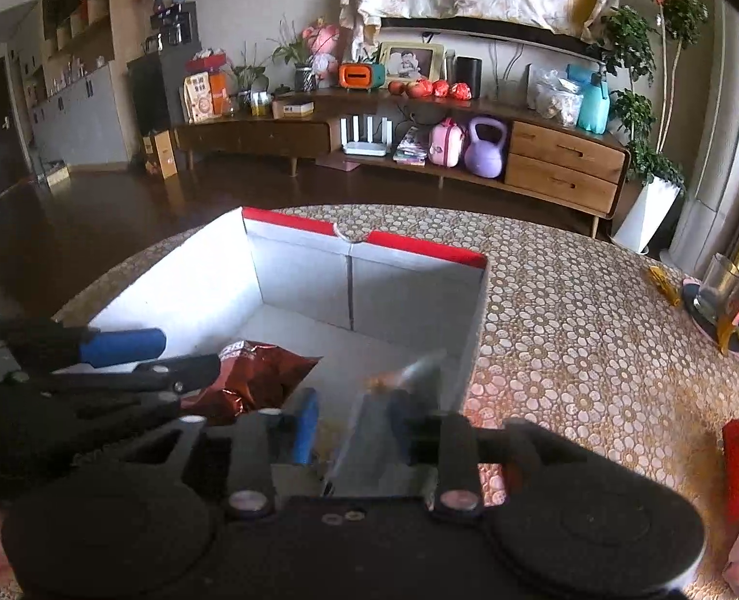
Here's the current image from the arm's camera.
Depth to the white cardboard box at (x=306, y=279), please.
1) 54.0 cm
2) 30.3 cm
2
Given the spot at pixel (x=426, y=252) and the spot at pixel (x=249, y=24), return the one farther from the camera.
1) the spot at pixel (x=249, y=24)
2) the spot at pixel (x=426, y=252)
1
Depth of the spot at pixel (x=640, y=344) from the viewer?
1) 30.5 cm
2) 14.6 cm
1
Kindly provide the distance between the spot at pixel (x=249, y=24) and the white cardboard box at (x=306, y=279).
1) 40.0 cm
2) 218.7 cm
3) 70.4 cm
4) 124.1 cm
2
